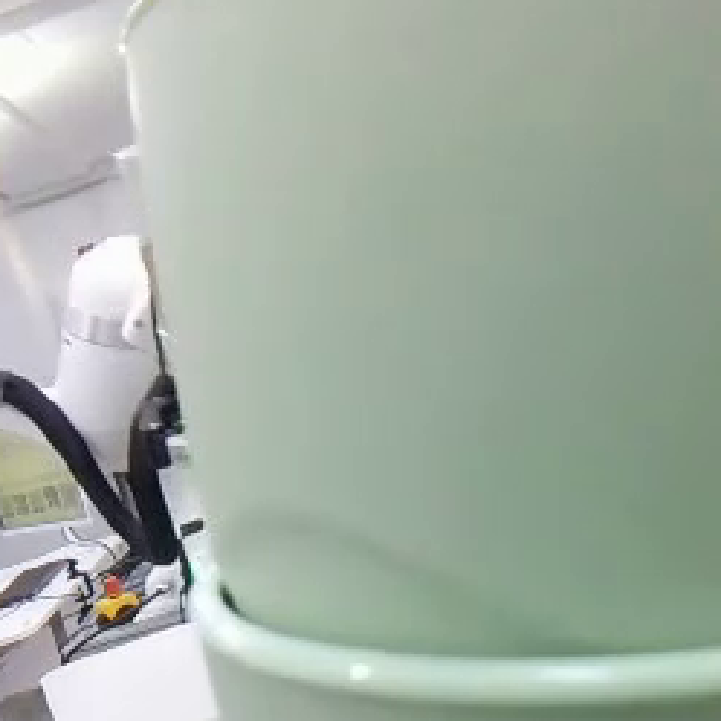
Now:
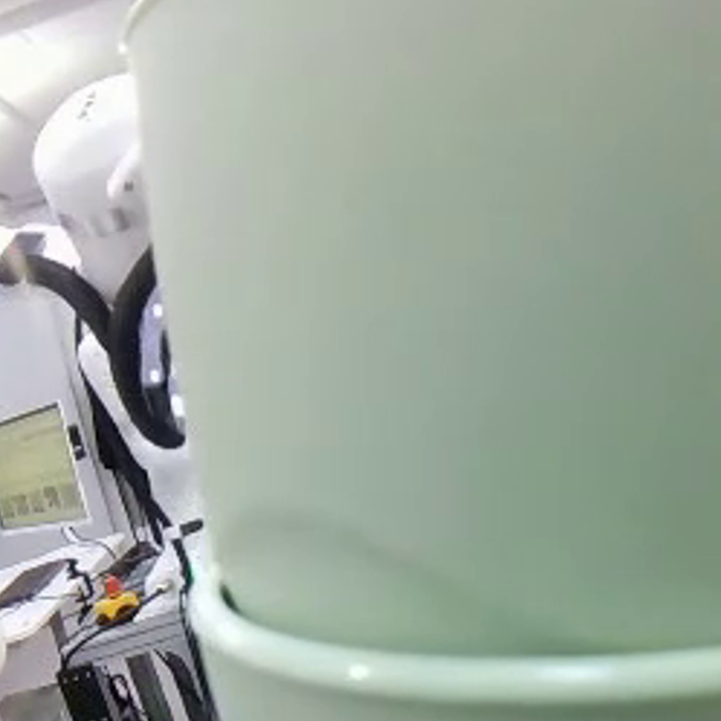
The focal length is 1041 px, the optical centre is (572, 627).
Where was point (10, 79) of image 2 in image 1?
[11, 79]
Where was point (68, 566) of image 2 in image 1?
[67, 566]
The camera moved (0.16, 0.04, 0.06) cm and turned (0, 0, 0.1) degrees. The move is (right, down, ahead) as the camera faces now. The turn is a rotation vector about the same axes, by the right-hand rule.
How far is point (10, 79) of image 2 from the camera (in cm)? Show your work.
Match in image 1: (11, 79)
Lens distortion: too large to triangulate
Estimated depth ≈ 356.4 cm
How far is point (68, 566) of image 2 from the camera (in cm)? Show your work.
Match in image 1: (67, 566)
Lens distortion: too large to triangulate
Estimated depth ≈ 281.2 cm
